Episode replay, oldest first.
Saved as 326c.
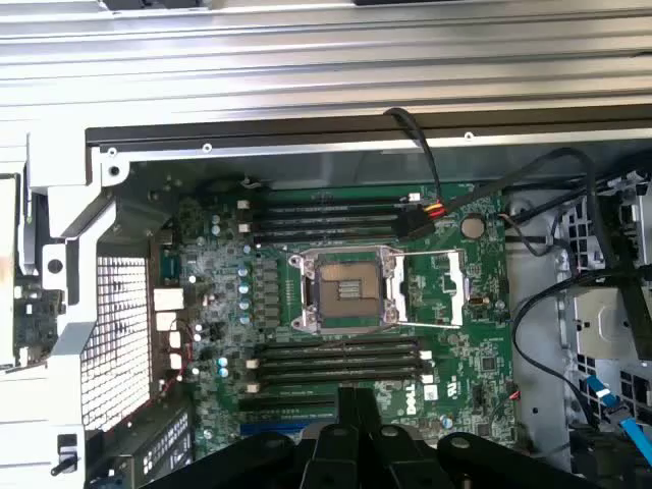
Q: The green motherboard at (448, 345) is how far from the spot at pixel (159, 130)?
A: roughly 28.7 centimetres
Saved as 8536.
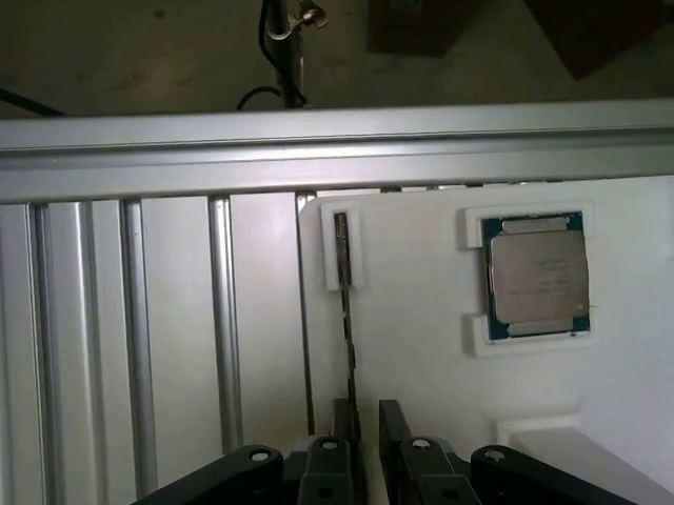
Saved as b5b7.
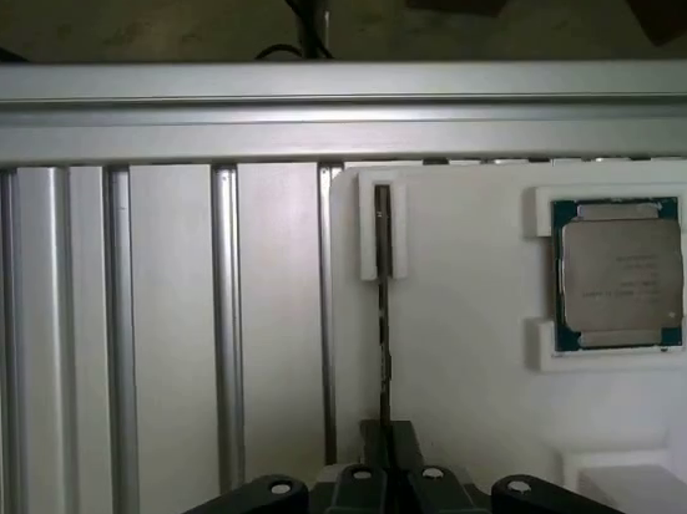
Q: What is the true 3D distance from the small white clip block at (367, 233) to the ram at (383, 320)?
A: roughly 3.2 centimetres
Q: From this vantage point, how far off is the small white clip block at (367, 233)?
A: roughly 16.9 centimetres
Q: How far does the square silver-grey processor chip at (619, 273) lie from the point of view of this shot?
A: roughly 16.6 centimetres
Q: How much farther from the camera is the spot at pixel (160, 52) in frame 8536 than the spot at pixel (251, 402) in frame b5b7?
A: 82.6 centimetres
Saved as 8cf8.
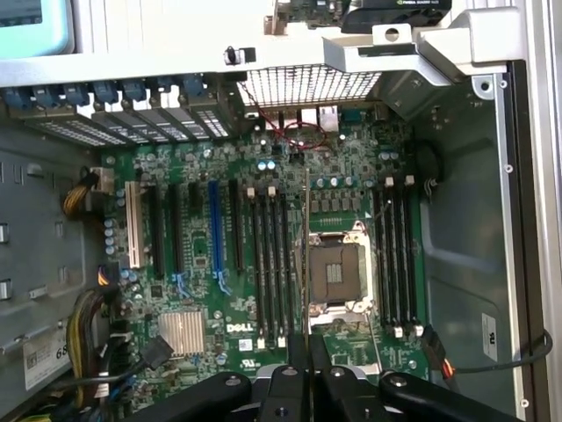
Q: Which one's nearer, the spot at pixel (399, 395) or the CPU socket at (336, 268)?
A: the spot at pixel (399, 395)
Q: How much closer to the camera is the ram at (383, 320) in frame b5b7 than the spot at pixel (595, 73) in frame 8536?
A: 91.5 centimetres
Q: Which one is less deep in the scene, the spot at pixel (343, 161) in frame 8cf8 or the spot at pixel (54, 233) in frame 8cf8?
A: the spot at pixel (54, 233) in frame 8cf8
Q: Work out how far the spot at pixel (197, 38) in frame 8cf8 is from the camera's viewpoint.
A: roughly 37.4 centimetres
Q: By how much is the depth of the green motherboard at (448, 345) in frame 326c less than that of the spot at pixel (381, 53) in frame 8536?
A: 70.4 centimetres
